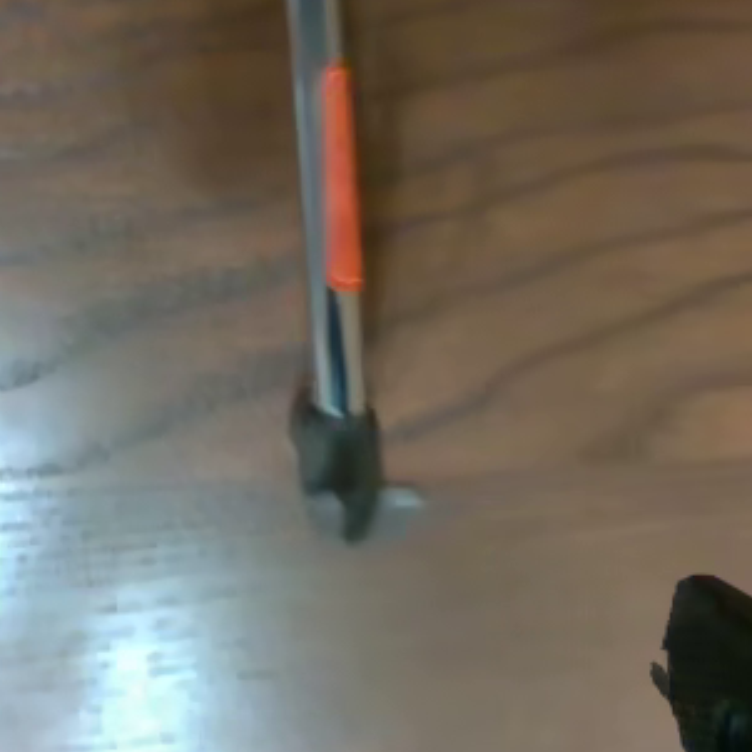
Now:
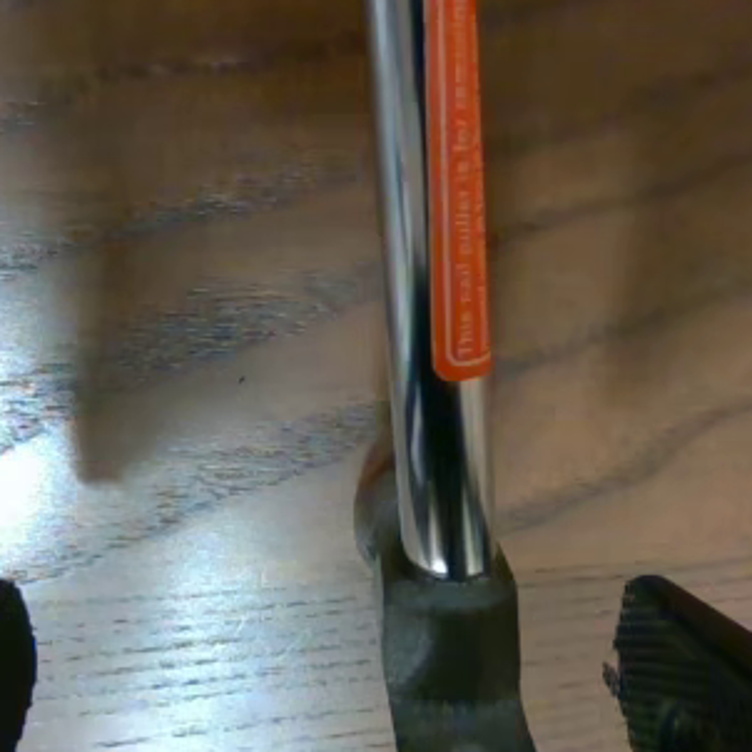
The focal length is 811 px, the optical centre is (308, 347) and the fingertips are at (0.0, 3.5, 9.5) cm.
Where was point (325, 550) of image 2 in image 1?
[266, 453]
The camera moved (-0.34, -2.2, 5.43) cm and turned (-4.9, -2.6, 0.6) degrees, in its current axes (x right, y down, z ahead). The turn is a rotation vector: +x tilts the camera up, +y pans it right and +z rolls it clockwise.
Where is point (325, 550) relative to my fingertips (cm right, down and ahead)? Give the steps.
Same point in image 1: (266, 453)
Lens distortion: small
Corrected for the turn = (266, 453) rotated by (4.9, 2.6, -0.6) degrees = (304, 383)
Parallax in y = 383 − 550 = -167 px
Pixels from centre = 383 − 347 = 36 px
Depth = (focal length × move down − pixels from centre × move ahead) ÷ parallax = (811 × (-2.2) − 36 × 5.43) ÷ (-167) = (-1784.2 − 195.48) ÷ (-167) = -1979.68 ÷ (-167) = 11.9 cm
Right of the camera = (x − centre x) × depth ÷ focal length = (325 − 308) × 11.9 ÷ 811 = 0.2 cm
Down from the camera = (y − centre y) × depth ÷ focal length = (550 − 347) × 11.9 ÷ 811 = 3.0 cm
Offset = (right, down, depth) − fingertips = (0.2, 3.0, 11.9) − (0.0, 3.5, 9.5) = (0.2, -0.5, 2.4) cm
Between the fingers? no
